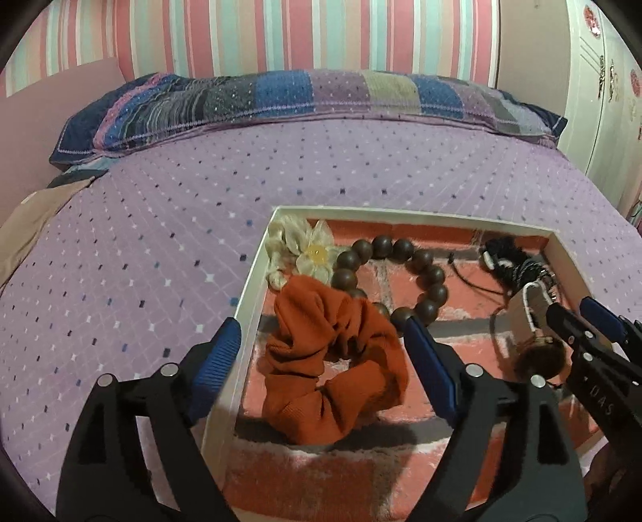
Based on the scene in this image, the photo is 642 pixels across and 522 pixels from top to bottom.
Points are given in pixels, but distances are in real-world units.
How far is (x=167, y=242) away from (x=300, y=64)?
1.23 m

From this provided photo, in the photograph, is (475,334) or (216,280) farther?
(216,280)

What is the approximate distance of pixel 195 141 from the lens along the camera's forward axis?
22.28 inches

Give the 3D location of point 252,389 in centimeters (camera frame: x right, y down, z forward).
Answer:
(-4.4, 8.7, 14.0)

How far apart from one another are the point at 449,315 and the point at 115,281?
34.0 centimetres

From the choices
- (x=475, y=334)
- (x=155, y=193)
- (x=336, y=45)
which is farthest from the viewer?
(x=336, y=45)

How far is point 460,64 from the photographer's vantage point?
940 millimetres

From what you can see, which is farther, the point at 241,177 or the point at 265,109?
the point at 265,109

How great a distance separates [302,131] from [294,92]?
17.6 centimetres

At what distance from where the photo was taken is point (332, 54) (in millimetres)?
969

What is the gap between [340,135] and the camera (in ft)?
1.68

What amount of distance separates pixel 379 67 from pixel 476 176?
42.32 inches

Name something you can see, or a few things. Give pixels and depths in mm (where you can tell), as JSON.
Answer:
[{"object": "orange scrunchie", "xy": [333, 361], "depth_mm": 155}, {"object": "cream flower clip", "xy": [301, 253], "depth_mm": 197}, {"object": "purple dotted bedspread", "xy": [161, 241], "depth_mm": 259}, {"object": "brown bead bracelet", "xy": [401, 277]}, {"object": "shallow white box", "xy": [251, 297], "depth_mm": 168}, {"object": "patchwork pillow", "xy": [301, 96], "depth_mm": 597}]

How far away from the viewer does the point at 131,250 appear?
0.817 ft

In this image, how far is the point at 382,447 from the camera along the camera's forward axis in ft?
0.37

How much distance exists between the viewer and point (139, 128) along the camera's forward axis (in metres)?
0.58

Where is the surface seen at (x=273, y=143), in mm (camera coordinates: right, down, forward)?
(-99, -236, 479)

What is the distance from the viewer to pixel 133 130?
583mm
